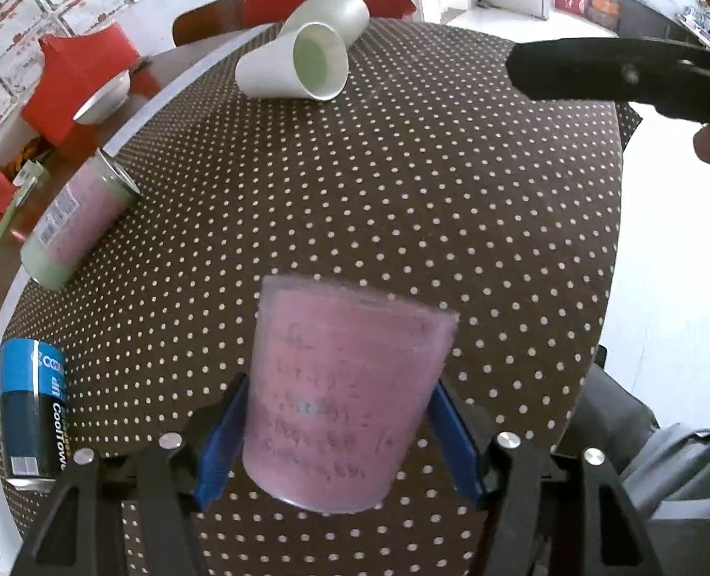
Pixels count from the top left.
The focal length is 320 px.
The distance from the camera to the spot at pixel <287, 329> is 8.9 centimeters.
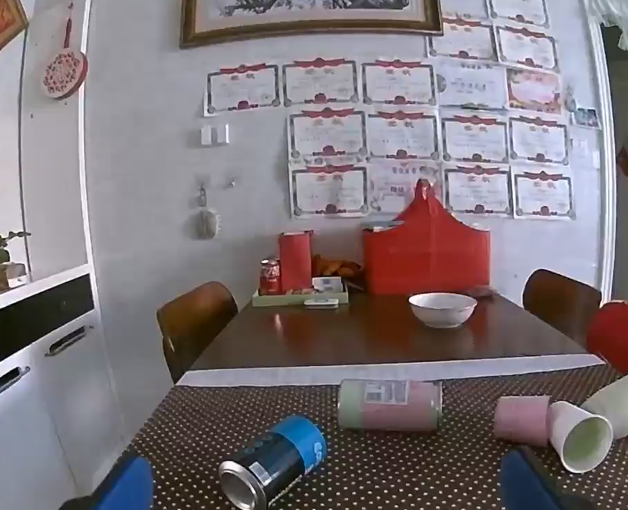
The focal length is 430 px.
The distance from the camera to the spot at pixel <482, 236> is 133.5 centimeters.
